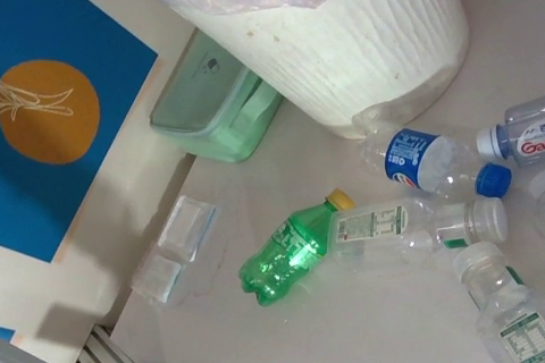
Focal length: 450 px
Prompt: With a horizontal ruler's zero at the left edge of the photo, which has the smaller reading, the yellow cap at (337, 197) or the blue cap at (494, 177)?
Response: the yellow cap

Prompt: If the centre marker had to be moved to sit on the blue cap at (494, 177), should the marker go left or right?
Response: right

